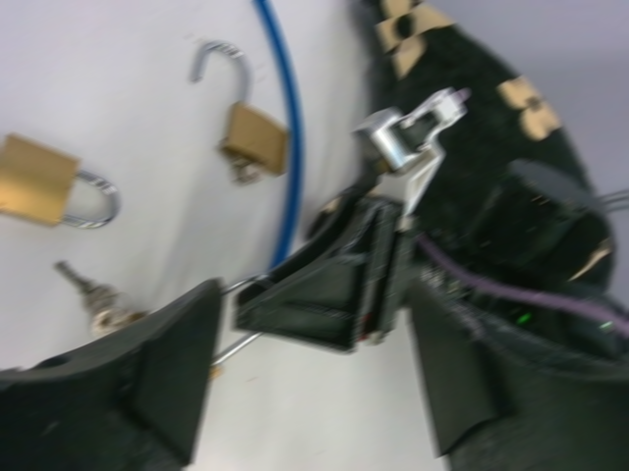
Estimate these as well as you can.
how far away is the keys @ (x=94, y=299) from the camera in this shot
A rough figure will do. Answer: It's roughly 254 millimeters from the lens.
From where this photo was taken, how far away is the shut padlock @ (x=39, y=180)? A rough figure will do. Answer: Estimated at 232 millimeters.
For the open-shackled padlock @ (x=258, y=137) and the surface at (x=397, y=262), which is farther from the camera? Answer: Looks like the open-shackled padlock @ (x=258, y=137).
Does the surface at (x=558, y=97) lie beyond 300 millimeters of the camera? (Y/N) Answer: Y
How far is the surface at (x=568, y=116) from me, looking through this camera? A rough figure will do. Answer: The depth is 711 millimeters.
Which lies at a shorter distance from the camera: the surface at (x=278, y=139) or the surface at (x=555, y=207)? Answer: The surface at (x=555, y=207) is the nearer one.
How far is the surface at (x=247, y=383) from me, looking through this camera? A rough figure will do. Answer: 329 millimeters or so.
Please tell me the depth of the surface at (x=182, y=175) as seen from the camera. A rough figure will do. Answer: 322 millimeters from the camera.
